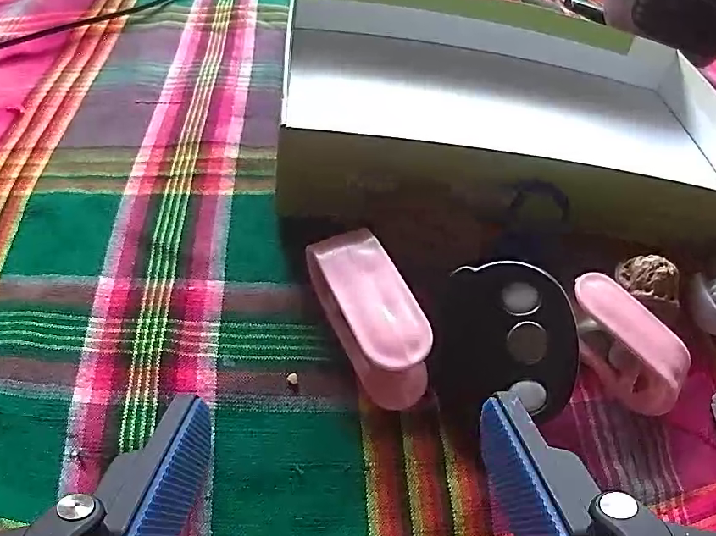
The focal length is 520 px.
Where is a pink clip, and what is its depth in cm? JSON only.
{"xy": [371, 320], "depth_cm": 12.4}
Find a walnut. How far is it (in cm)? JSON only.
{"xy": [651, 278], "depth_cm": 14.1}
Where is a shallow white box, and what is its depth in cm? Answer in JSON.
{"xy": [481, 100], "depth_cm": 23.5}
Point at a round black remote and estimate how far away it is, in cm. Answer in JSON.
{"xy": [515, 337], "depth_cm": 12.8}
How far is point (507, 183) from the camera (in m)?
0.157
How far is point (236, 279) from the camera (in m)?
0.154
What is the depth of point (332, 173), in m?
0.153
